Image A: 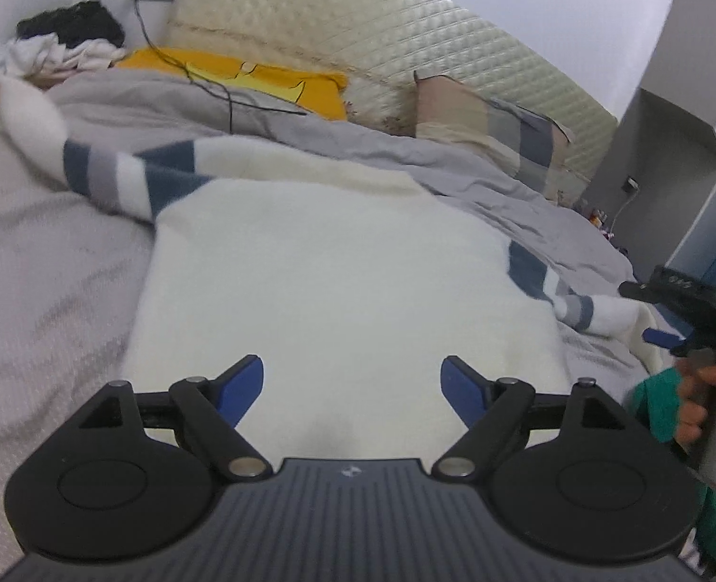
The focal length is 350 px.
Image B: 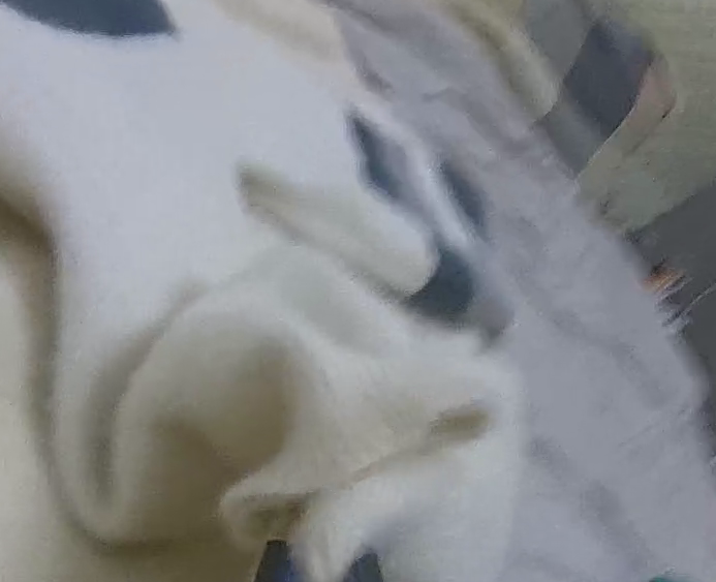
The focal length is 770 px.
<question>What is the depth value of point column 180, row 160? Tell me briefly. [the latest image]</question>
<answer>29.6 cm, roughly.</answer>
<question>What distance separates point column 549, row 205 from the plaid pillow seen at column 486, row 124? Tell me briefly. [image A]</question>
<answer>Looks like 32.2 cm.</answer>
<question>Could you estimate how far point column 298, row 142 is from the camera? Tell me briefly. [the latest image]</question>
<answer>Estimated at 40.4 cm.</answer>
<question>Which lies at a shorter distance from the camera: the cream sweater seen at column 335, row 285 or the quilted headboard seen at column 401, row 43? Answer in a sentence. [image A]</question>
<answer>The cream sweater sits closer.</answer>
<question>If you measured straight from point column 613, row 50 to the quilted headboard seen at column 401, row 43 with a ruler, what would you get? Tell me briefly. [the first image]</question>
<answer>approx 107.5 cm</answer>
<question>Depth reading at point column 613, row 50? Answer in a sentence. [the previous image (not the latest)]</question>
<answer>That's 99.1 cm.</answer>
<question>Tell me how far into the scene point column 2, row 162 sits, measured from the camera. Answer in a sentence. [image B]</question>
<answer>Point column 2, row 162 sits about 21.9 cm away.</answer>
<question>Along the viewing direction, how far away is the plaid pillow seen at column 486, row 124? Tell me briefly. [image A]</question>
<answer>Roughly 98.2 cm.</answer>
